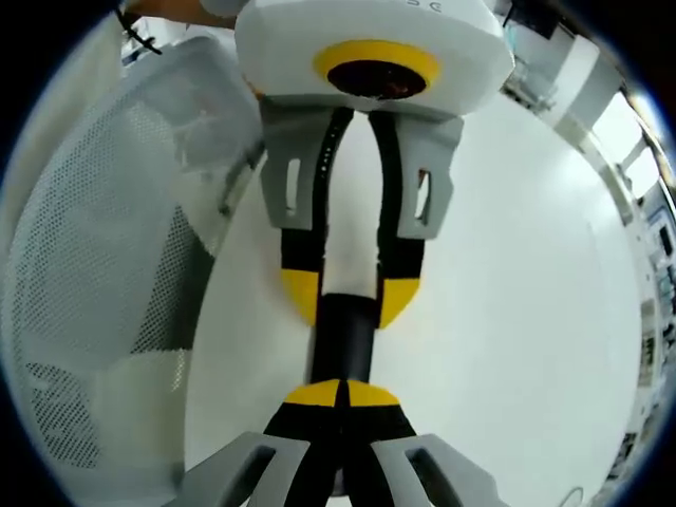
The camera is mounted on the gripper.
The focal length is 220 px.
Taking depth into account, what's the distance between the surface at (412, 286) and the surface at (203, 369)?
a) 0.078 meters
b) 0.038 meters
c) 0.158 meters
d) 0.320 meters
c)
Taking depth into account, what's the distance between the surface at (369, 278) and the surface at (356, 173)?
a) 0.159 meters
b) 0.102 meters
b)
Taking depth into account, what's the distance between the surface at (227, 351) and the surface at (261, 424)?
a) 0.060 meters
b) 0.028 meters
a)
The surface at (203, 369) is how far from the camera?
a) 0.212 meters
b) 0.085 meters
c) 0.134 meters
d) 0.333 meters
c)
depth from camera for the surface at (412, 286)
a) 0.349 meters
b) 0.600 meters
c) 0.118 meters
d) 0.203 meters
c)
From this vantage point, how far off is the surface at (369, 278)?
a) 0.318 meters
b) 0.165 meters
b)
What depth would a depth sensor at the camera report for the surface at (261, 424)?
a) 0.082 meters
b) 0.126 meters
b)
